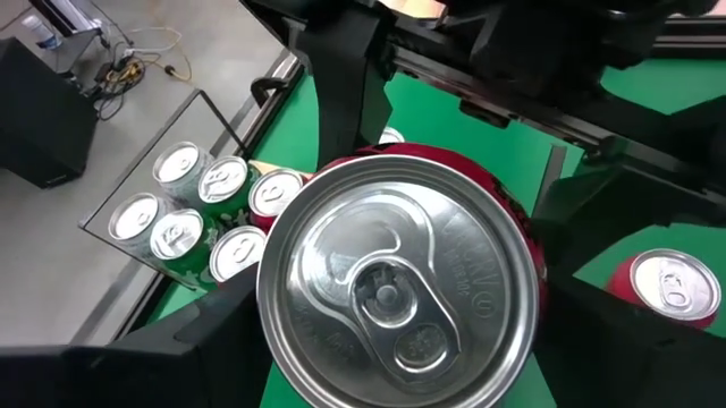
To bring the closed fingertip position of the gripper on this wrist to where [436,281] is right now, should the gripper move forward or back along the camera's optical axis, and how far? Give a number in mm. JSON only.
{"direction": "back", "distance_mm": 41}

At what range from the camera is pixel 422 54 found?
0.409ft

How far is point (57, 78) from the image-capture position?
219.9cm

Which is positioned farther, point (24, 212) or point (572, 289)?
point (24, 212)

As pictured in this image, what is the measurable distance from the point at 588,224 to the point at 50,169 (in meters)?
2.70

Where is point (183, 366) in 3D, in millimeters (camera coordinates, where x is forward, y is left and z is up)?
(54, 27, -24)

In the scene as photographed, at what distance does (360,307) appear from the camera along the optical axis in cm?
6.9

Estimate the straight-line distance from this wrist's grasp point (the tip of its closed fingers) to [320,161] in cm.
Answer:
4.9

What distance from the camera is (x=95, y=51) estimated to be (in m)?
2.86

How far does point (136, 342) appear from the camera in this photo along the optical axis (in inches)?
2.28

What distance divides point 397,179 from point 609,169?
0.241 ft

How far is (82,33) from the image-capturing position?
2860mm

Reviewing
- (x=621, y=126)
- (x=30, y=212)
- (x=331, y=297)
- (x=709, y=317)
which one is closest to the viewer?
(x=331, y=297)

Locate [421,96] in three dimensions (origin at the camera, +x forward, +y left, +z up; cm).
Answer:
(60.6, -9.1, 18.3)

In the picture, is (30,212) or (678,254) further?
(30,212)

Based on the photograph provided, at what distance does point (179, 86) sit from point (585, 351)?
2775 millimetres

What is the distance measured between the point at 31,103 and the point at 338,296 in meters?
2.67

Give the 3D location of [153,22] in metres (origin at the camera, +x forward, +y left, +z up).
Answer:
(2.983, 1.743, 1.522)

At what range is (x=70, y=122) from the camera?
2.19 metres

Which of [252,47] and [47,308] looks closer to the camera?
[47,308]

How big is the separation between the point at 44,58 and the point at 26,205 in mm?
1407

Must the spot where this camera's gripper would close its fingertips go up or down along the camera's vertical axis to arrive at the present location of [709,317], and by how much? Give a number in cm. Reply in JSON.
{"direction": "down", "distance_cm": 5.7}

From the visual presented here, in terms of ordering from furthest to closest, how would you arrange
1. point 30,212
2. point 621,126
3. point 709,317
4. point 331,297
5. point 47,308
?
1. point 30,212
2. point 47,308
3. point 709,317
4. point 621,126
5. point 331,297

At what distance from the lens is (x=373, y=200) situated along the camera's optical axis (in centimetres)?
7.2

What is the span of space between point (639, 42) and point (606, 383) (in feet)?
0.28

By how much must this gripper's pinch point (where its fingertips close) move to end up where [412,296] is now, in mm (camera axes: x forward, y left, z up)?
(-41, 1, 2)

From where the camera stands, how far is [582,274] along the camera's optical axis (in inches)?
15.74
